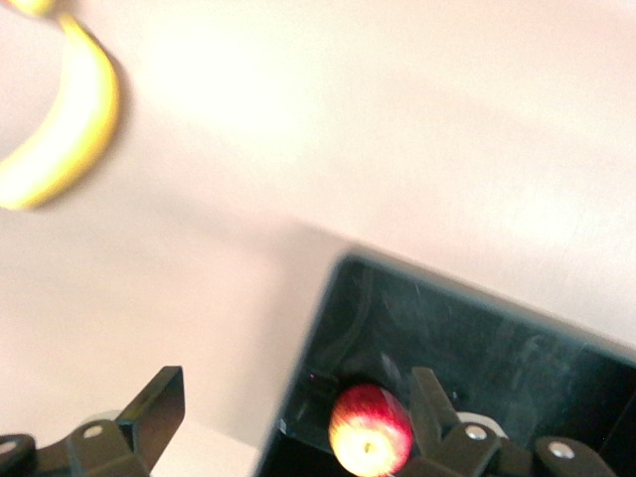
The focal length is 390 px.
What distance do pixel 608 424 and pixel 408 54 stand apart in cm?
39.4

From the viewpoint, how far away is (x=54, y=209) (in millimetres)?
398

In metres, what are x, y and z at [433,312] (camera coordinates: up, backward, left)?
(-0.067, -0.367, -0.107)

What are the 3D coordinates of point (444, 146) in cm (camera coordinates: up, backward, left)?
(8.6, -34.2, -11.0)

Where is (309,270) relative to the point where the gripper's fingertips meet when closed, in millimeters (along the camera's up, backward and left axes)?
(35, -213, 1)

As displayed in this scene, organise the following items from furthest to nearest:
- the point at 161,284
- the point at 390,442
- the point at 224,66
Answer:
the point at 161,284, the point at 224,66, the point at 390,442

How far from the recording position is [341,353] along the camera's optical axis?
386mm

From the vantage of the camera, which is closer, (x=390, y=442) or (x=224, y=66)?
(x=390, y=442)

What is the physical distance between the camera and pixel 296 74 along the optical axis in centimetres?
34.6

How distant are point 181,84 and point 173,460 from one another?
0.404 meters

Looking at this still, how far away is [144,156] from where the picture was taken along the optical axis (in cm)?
37.7

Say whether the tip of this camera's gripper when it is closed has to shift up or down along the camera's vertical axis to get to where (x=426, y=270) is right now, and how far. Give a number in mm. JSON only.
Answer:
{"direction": "up", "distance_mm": 36}

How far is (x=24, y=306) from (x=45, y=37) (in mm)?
281

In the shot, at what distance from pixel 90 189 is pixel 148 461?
13.47 inches

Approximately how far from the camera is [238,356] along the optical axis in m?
0.402

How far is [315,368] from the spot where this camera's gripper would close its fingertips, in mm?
238

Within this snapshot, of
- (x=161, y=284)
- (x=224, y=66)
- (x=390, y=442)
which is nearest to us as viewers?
(x=390, y=442)

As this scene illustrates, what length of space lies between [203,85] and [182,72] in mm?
24

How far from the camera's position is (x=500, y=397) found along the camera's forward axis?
1.227 ft

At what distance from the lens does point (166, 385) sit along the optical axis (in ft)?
0.438

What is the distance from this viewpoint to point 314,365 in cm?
39.3

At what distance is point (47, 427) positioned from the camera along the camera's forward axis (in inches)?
17.57

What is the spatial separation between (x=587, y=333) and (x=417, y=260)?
172mm

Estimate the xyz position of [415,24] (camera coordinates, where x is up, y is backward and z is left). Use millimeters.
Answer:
(187, -328, -81)

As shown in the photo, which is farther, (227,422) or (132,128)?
(227,422)

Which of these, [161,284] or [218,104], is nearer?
[218,104]

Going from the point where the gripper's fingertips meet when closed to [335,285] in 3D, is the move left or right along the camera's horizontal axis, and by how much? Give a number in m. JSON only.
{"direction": "right", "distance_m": 0.024}
